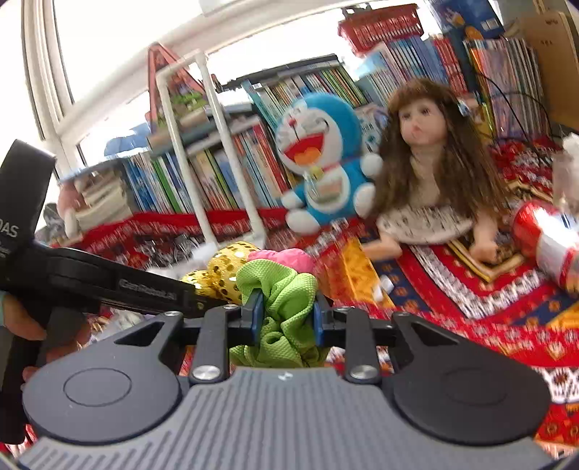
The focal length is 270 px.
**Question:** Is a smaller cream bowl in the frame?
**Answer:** No

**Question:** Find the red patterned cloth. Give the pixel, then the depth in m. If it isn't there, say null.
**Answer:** x=452, y=289, 0.238 m

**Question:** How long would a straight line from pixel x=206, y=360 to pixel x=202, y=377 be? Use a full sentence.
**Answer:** As the crow flies, pixel x=206, y=360 to pixel x=202, y=377 is 0.007 m.

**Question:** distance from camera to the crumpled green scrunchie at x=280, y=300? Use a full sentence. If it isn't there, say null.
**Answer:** Along the camera's viewing axis, the crumpled green scrunchie at x=280, y=300 is 0.121 m out.

